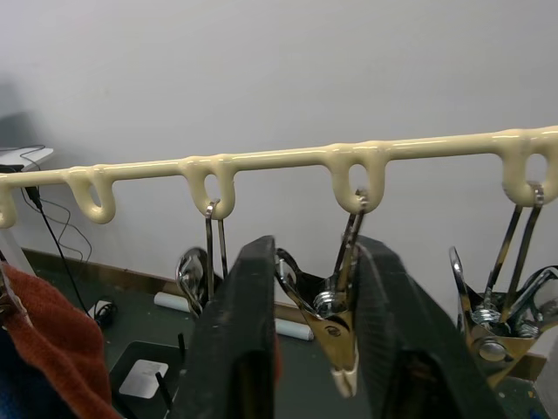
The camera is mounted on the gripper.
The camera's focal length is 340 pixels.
Does the spot at [112, 85] lie farther from the camera than the spot at [526, 151]? Reply YES or NO.
=> YES
The metal clip at [336, 309] vs the spot at [67, 302]: is the first one nearer the camera? Reply YES or NO.
=> YES
whether the spot at [6, 161] is farther from the viewer than the spot at [364, 252]
Reply YES or NO.
=> YES
How far from the camera would you say the spot at [265, 266] is? Tell me briefly.
=> Estimated at 0.080 meters.
What's the depth of the spot at [221, 173] in this frame? Tell me briefly.
=> Close to 0.100 meters.
How far from the metal clip at [336, 309] is the spot at [112, 85]? Tell me briefly.
=> About 0.938 meters apart.
Tell me how far it is between the spot at [364, 252] and the spot at [67, 302]. Tell me briefly.
=> They're about 0.171 meters apart.
